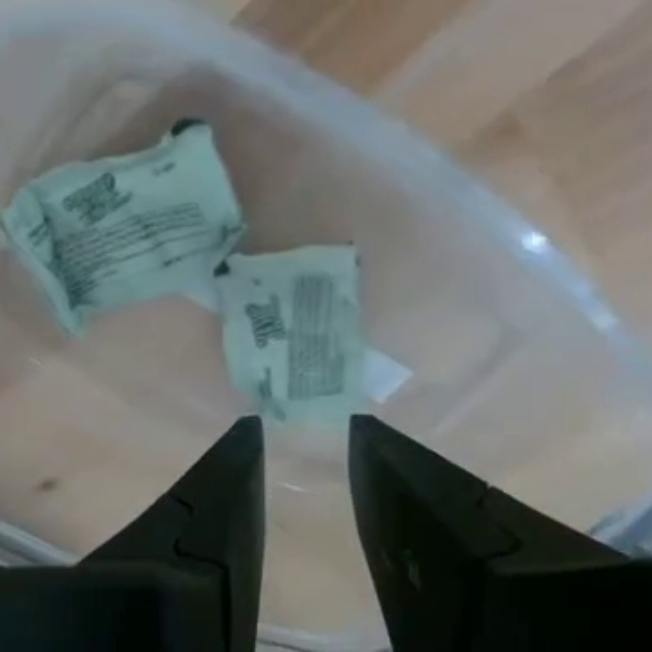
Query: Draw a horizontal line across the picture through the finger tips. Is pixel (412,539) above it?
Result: No
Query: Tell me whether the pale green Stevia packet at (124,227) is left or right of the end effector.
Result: Left
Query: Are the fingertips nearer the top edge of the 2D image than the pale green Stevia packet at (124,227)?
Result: No
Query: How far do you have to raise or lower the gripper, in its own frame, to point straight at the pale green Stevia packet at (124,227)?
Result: 3.6 cm up
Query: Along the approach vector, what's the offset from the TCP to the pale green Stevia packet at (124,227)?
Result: 1.5 cm
